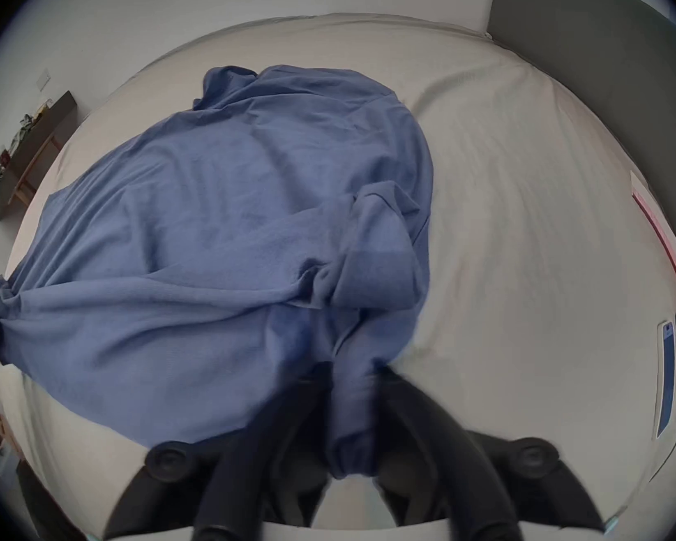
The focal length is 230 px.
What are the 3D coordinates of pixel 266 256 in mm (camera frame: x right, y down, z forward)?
(-40, -7, 125)

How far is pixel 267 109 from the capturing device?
0.193 meters

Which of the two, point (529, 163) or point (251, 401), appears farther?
point (529, 163)

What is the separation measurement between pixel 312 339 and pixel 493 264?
12.0 centimetres

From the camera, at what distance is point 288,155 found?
0.515 feet

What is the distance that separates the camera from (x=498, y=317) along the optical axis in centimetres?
11.6

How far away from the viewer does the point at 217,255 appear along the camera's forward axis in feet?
0.412

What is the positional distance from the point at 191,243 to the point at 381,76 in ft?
0.963

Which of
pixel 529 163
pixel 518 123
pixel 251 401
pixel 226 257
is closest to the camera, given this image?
pixel 251 401

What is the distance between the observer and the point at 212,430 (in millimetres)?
98

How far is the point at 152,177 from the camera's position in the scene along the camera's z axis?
0.596ft

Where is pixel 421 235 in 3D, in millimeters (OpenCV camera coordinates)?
(50, -21, 135)

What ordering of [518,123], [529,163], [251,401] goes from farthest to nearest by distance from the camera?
1. [518,123]
2. [529,163]
3. [251,401]

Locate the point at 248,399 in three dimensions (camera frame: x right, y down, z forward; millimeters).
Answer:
(-47, 66, 104)

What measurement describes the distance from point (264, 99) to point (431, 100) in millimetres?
181

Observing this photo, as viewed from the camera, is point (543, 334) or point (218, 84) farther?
point (218, 84)

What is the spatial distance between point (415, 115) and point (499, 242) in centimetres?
14.7

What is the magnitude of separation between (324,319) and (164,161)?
9.46 inches

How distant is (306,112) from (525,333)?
0.248 metres

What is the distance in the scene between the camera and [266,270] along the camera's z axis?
123 mm

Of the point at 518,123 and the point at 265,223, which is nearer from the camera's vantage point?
the point at 265,223

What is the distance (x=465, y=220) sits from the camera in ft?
0.463

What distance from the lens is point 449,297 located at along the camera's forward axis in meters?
0.123
